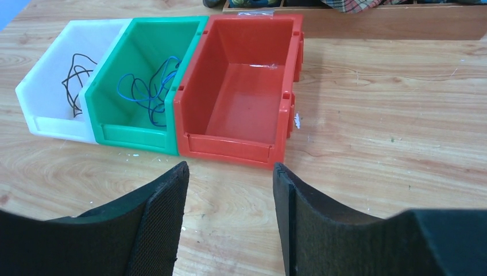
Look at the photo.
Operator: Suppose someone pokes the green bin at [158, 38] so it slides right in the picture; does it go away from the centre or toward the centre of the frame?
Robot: toward the centre
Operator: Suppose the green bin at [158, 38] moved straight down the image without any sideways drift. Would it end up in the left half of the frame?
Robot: yes
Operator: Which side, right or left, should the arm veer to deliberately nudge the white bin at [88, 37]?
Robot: left
